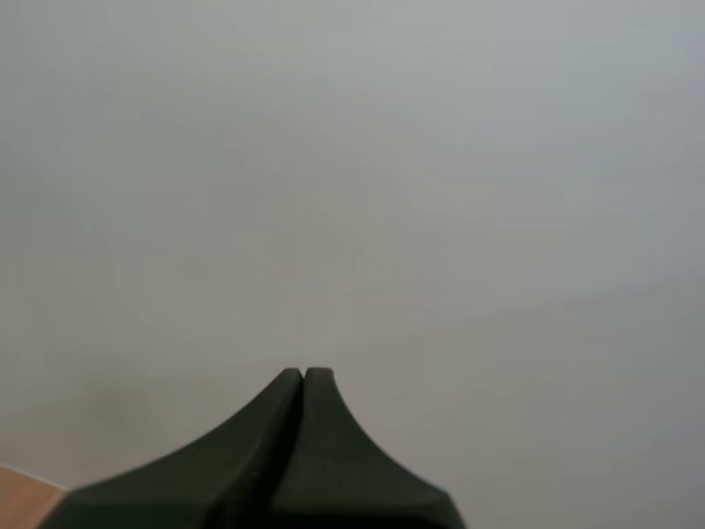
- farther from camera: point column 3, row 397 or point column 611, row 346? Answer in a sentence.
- I think point column 3, row 397.
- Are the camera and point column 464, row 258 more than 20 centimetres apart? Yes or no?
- yes
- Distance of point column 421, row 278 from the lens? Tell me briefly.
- About 28.8 centimetres from the camera.
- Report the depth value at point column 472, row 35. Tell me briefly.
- Depth: 22.5 centimetres.
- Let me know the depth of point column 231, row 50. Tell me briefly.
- Somewhere near 24.5 centimetres.
